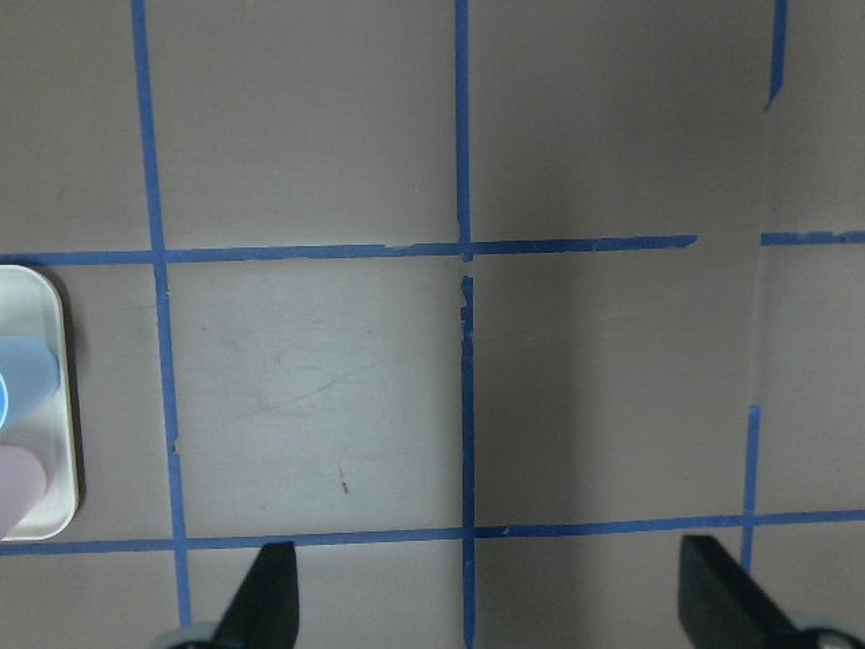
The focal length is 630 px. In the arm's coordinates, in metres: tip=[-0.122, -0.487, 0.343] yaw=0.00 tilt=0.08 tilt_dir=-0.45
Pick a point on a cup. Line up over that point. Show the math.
Cup: at (29, 364)
Spot straight below the gripper: (422, 338)
Offset right in the picture ≈ -0.290 m
Offset up in the picture ≈ -0.010 m
Picture right, in the arm's axes = (cos(yaw), sin(yaw)) = (cos(0.00), sin(0.00)) = (1.000, 0.000)
Picture up, in the arm's axes = (-sin(yaw), cos(yaw)) = (0.000, 1.000)
Move = offset right × picture right + offset up × picture up = -0.290 × (1.000, 0.000) + (-0.010) × (0.000, 1.000) = (-0.290, -0.010) m
Target = tip + move = (-0.122, -0.487) + (-0.290, -0.010) = (-0.412, -0.497) m
Length of the move = √((-0.290)² + (-0.010)²) = 0.290 m
Lined up already (within 0.02 m)? 0.290 ≥ 0.02, so no
